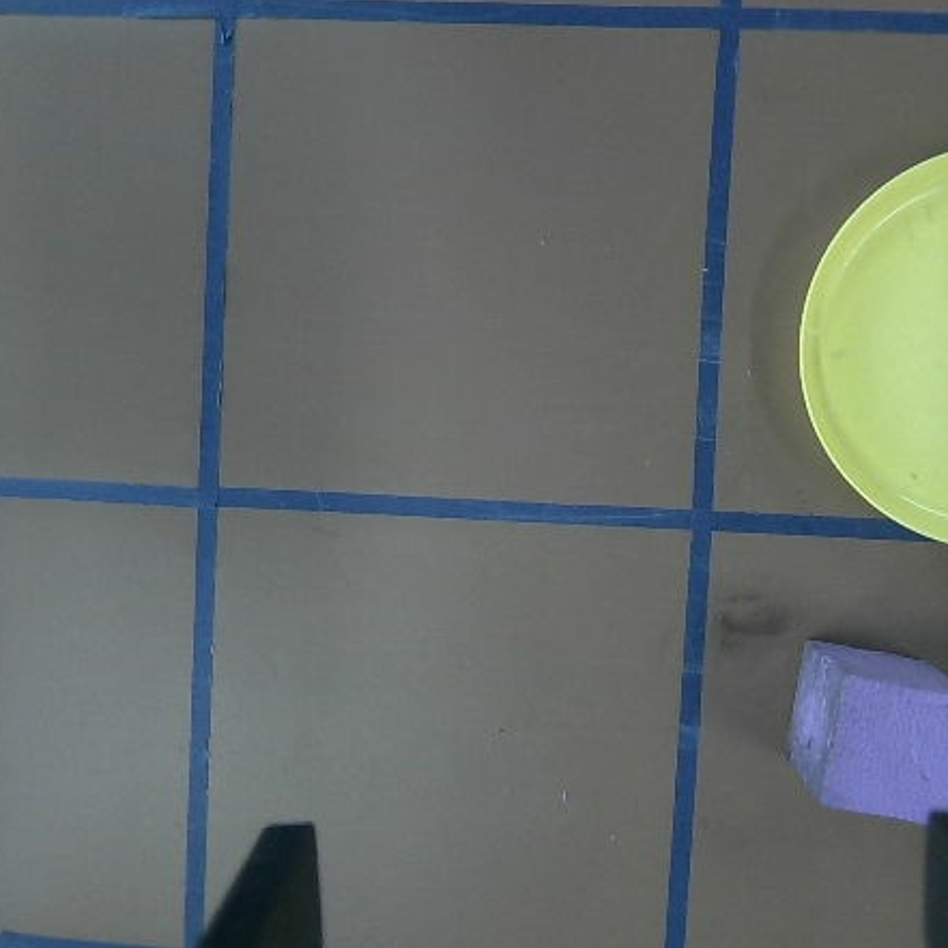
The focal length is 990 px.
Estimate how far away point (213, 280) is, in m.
0.49
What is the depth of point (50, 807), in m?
0.51
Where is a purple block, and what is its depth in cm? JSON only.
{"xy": [882, 716], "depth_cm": 42.1}
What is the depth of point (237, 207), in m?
0.48
